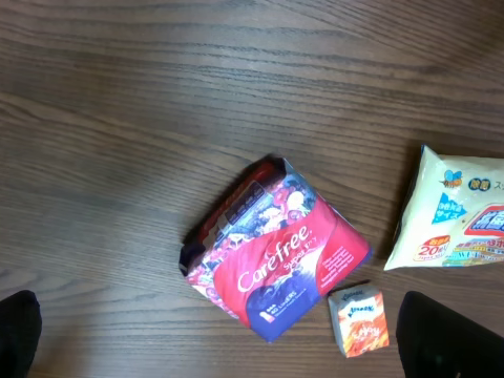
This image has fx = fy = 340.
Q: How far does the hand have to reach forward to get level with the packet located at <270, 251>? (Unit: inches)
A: 6.2 in or so.
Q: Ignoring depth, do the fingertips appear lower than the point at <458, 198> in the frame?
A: Yes.
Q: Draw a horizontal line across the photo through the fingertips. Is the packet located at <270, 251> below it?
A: No.
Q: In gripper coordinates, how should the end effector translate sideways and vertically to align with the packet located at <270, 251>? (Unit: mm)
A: You'd move 47 mm right and 95 mm down.
